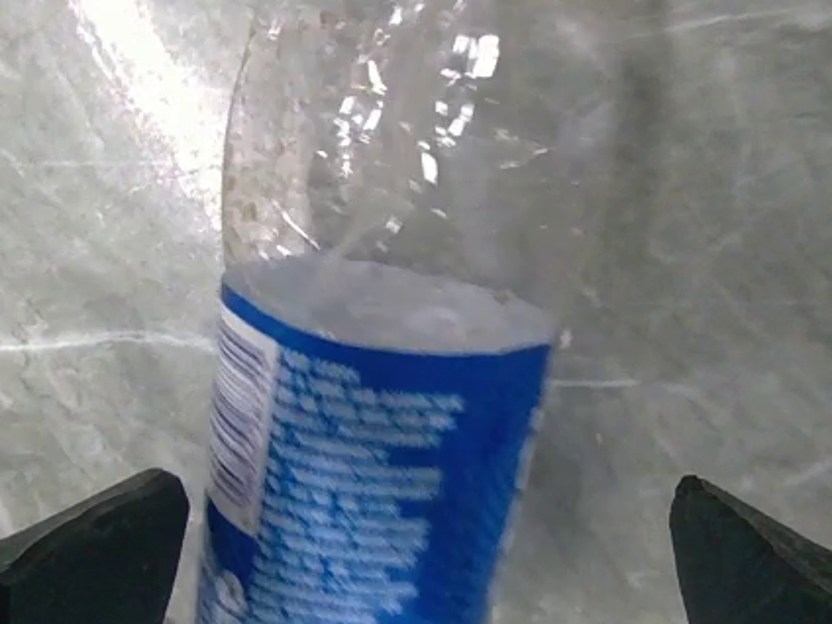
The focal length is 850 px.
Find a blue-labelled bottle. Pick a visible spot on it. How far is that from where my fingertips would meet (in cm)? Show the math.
Where the fingertips would meet: at (424, 491), depth ≈ 14.9 cm
Blue-labelled bottle: at (422, 150), depth ≈ 16.4 cm
Ahead = object depth - fingertip depth = 16.4 - 14.9 = 1.5 cm
Right of the fingertips ≈ -0.1 cm
Down from the fingertips ≈ -6.4 cm
Total distance = √(ahead² + right² + down²) = √(1.5² + (-0.1)² + (-6.4)²) = 6.6 cm
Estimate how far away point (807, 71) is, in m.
0.155
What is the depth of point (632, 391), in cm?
18.0
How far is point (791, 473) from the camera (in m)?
0.185
